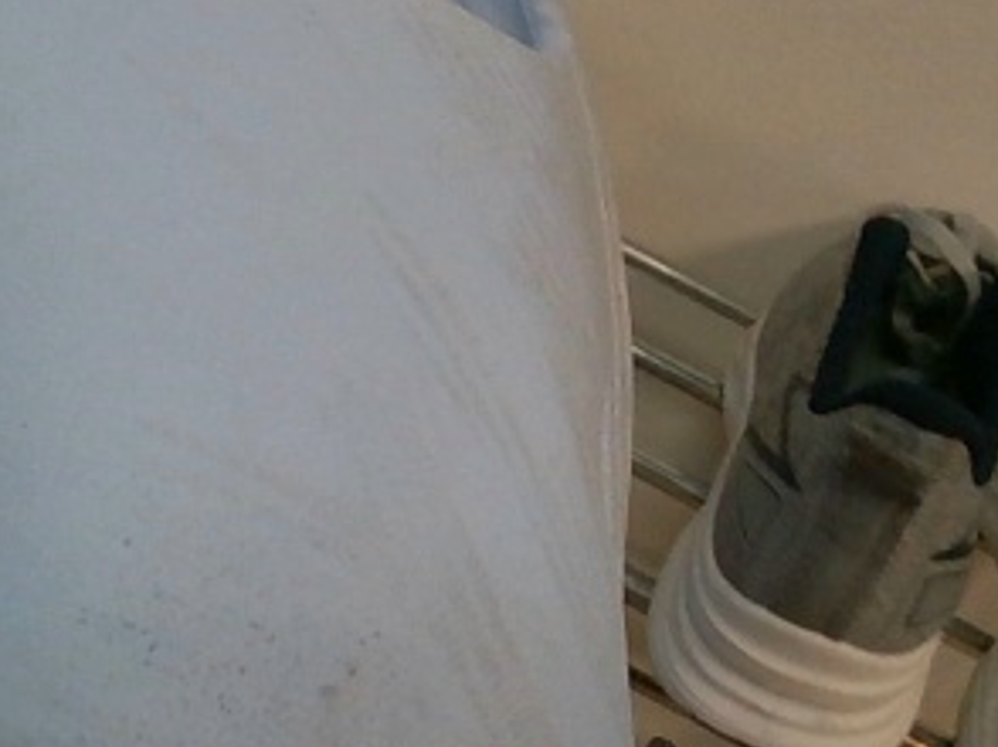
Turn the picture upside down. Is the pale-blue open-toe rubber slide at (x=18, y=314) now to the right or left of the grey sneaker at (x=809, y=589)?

right

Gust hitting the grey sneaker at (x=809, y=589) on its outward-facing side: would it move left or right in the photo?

left

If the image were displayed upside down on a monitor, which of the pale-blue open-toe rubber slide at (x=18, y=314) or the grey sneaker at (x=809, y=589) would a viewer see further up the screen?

the grey sneaker

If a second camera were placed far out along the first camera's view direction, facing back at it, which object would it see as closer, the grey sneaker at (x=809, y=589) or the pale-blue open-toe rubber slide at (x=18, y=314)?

the grey sneaker

